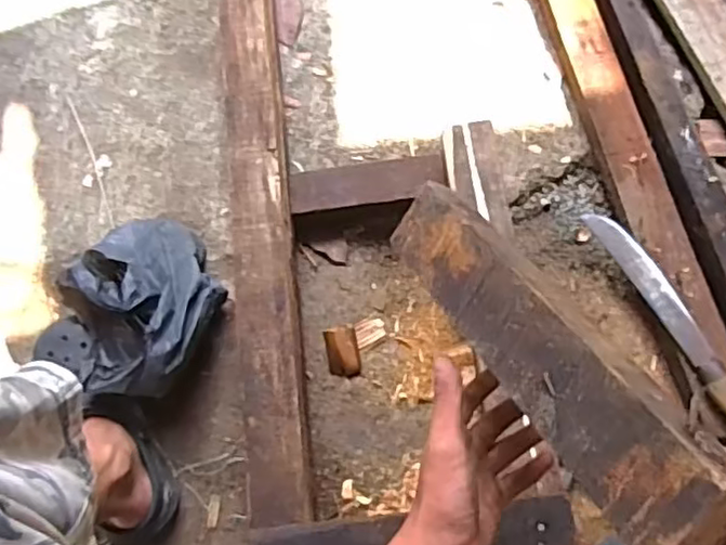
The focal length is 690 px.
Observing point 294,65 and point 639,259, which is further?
point 294,65

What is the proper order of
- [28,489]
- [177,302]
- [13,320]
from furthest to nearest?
[13,320] → [177,302] → [28,489]

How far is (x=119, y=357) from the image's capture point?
33.01 inches

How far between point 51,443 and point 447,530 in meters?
0.33

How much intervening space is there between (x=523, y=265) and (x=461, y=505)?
0.16 metres

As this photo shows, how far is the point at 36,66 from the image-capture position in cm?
106.4

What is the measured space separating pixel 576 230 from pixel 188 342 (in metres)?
0.53

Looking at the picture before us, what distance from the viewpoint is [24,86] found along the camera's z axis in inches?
41.55

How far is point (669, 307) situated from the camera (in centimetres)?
81.8

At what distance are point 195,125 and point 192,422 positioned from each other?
42.0cm

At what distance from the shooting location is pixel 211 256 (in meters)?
0.94

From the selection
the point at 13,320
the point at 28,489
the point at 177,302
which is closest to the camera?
the point at 28,489

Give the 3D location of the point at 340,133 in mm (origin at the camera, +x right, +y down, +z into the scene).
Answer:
(-32, -196, 989)

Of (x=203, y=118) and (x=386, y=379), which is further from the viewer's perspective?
(x=203, y=118)

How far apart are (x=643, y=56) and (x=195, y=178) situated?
0.63 metres

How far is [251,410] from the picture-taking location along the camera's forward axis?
29.82 inches

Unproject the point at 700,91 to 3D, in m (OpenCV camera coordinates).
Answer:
(0.480, -0.256, 0.978)

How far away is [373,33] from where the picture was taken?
1.06 m

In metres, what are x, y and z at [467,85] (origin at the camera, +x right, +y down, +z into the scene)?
(0.153, -0.272, 1.013)

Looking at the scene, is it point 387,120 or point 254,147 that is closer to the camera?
point 254,147

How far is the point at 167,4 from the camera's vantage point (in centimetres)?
109.2

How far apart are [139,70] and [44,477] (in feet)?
2.32

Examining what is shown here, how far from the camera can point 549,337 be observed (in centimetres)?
41.7
